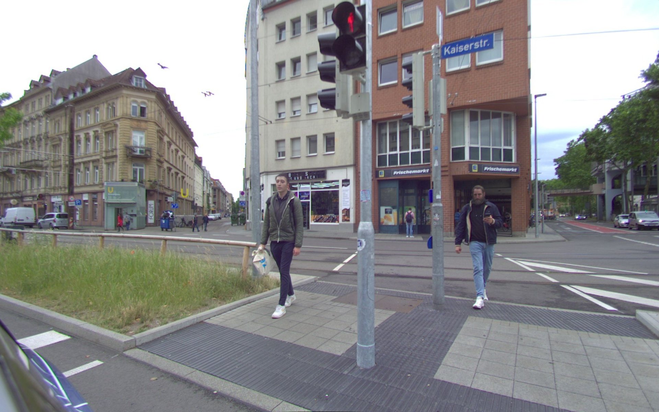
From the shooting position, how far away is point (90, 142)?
137 feet

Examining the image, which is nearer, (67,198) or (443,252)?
(443,252)

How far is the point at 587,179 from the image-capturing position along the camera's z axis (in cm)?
7443

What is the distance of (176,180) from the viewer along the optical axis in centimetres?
5420

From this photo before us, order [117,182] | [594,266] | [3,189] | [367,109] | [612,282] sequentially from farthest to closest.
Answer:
[3,189] > [117,182] > [594,266] > [612,282] > [367,109]

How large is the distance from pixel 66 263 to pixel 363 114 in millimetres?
6405

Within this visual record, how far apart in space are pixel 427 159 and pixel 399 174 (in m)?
1.94

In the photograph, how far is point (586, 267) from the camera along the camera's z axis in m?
8.91

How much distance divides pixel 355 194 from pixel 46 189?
4800 centimetres

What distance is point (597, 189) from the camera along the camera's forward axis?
63.3 m

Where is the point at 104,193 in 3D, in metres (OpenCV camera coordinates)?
(-25.48, -1.24, 39.63)

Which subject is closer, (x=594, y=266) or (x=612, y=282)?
(x=612, y=282)

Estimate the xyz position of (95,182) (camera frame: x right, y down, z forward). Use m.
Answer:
(-27.79, -2.65, 41.65)

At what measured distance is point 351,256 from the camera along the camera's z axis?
11663mm

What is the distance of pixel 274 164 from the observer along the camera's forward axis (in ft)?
86.3

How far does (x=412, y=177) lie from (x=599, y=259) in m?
11.6

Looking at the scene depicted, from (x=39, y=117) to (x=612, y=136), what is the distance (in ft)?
271

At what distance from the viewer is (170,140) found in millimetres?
49199

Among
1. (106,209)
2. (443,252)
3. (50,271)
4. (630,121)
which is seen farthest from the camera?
(630,121)

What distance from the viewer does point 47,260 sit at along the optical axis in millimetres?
6949

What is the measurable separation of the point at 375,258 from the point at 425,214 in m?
13.2

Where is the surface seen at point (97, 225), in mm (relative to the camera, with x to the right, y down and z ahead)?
(-26743, 2307, 40339)

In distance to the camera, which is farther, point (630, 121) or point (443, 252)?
point (630, 121)
